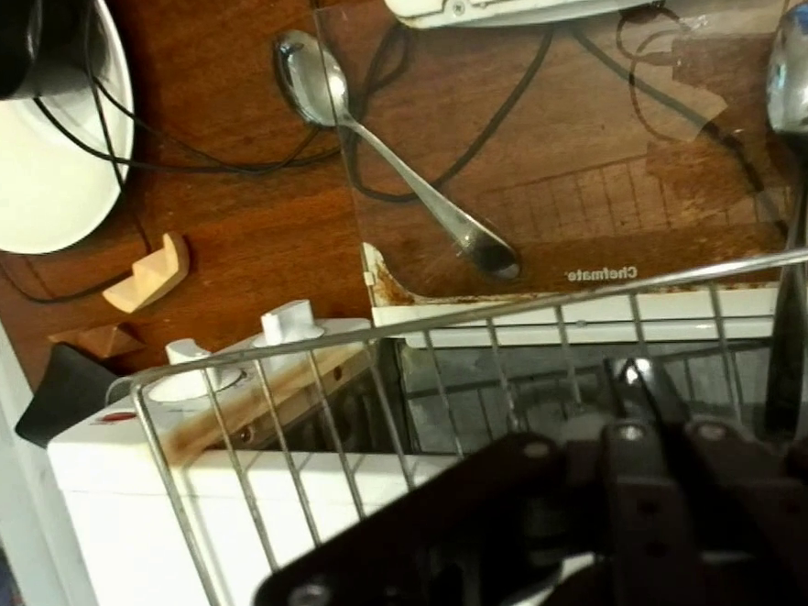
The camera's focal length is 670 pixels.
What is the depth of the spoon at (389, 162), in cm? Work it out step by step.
Actual size ≈ 19.0 cm
Opposite edges: (276, 41), (495, 276)
Size in the image = sqrt((495 - 276)^2 + (276 - 41)^2) = 321 px
Depth = focal length * actual size / size in the image = 670 * 19.0 / 321 = 39.7 cm
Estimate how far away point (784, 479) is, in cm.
10.5
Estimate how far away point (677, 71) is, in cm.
34.4
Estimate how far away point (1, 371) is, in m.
1.55
